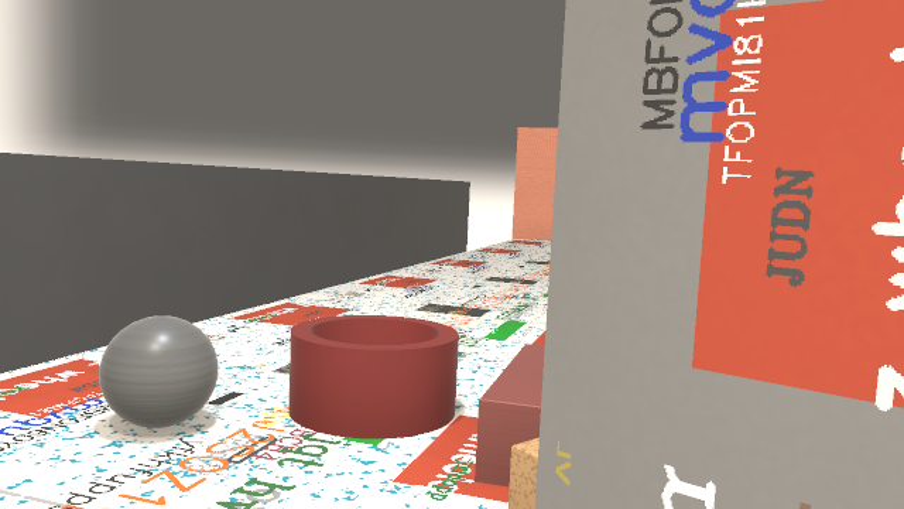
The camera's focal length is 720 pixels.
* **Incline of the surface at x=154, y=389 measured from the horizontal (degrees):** 87
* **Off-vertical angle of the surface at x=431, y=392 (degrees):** 0
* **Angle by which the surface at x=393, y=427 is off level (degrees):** 90
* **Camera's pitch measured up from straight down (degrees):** 84
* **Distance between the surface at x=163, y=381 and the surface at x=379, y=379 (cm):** 10.7
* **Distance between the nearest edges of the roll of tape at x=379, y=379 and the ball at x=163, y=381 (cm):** 3.9
